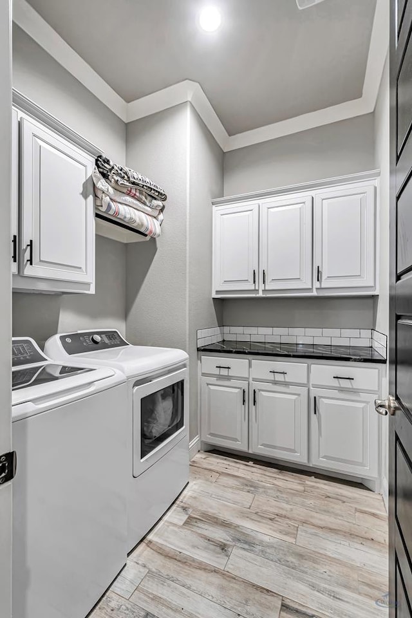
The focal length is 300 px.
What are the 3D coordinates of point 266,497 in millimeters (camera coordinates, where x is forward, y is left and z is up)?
(1916, -395, -1222)

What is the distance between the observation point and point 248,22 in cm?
181

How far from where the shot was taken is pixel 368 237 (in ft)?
7.24

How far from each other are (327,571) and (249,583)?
0.37m

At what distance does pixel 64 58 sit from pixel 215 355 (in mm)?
2323

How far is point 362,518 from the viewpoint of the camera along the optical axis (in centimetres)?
173

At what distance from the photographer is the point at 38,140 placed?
145cm

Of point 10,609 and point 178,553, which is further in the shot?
point 178,553

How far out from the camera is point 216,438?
2.45 m

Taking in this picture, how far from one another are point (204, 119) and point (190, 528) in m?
3.05

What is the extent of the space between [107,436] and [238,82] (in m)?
2.64

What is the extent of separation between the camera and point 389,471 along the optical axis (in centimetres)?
88

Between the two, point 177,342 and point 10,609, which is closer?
point 10,609

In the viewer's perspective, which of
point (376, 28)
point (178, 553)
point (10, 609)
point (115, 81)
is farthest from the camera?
point (115, 81)

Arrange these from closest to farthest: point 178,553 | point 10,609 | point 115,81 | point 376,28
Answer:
point 10,609 < point 178,553 < point 376,28 < point 115,81

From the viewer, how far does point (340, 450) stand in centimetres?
205

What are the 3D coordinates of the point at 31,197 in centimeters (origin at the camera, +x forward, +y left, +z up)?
(143, 84, 54)

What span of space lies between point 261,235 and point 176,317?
1.04 metres

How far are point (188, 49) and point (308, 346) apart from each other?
2.40m

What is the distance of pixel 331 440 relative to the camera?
207cm

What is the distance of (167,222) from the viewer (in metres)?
2.39

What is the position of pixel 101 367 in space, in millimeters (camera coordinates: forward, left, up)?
(1408, 499, -281)

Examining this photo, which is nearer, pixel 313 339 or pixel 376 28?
pixel 376 28
